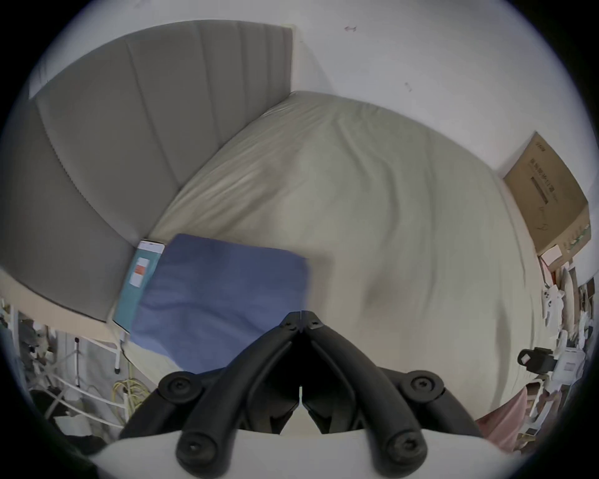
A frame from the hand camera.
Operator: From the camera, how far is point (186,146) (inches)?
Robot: 11.4 inches
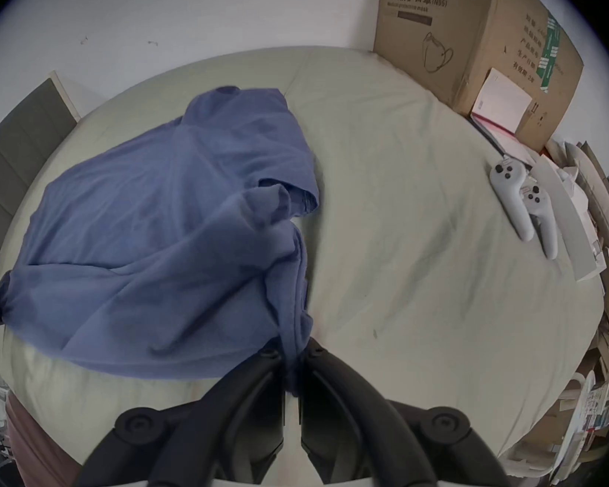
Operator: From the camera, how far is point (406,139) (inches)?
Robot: 10.2 inches
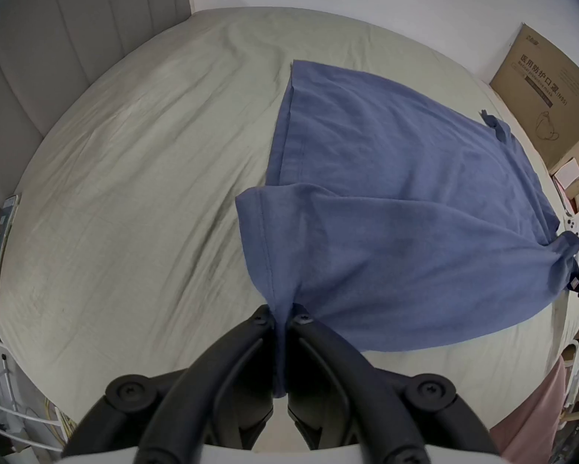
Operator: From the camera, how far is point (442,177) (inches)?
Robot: 7.8 inches
